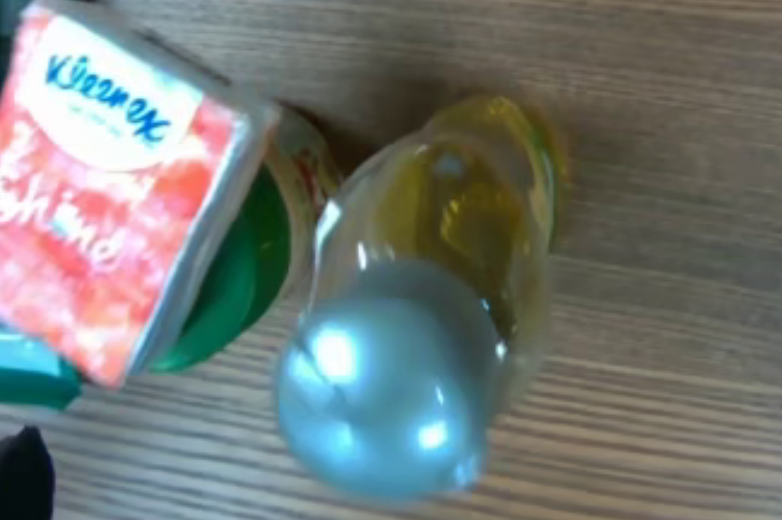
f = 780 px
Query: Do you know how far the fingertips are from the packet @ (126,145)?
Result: about 104 millimeters
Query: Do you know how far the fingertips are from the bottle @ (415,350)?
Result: about 17 millimeters
